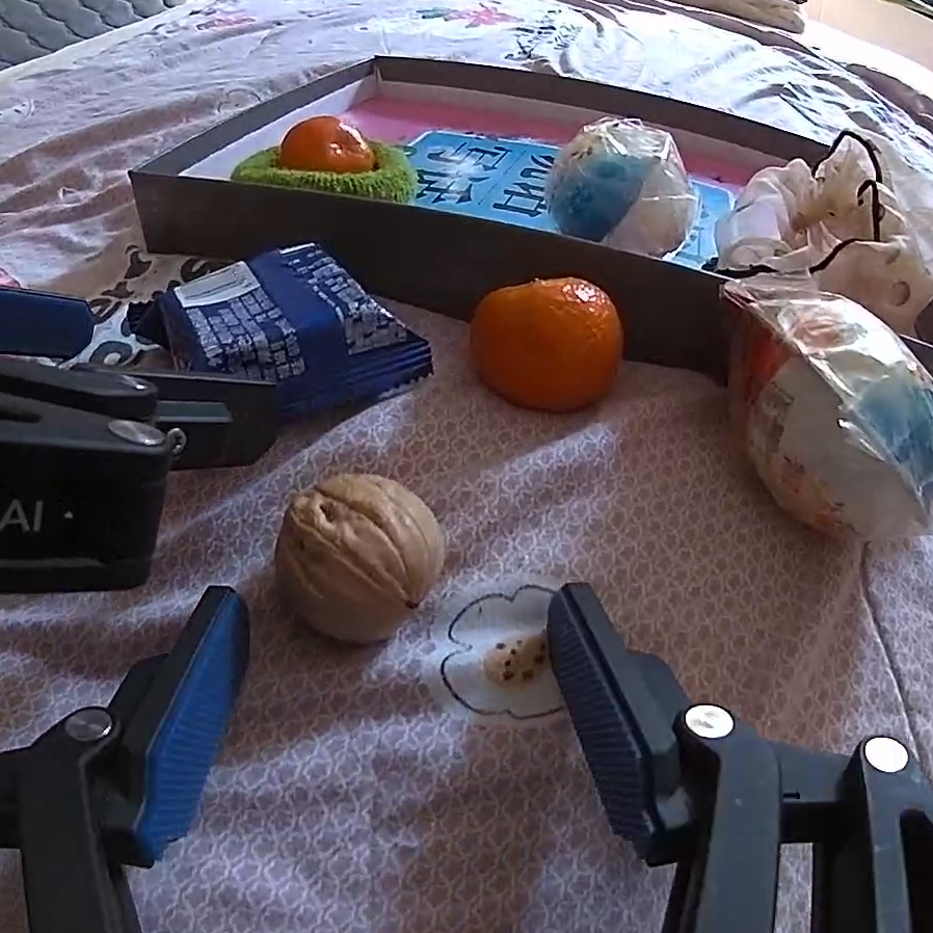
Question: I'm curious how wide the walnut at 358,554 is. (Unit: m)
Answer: Looks like 0.031 meters.

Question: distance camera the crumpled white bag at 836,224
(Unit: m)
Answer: The crumpled white bag at 836,224 sits about 0.180 meters away.

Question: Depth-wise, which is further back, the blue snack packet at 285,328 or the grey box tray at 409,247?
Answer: Probably the grey box tray.

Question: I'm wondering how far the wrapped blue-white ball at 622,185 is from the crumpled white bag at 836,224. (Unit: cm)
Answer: approx 9.0 centimeters

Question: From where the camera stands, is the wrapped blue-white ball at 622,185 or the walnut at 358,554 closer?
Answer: The walnut is closer to the camera.

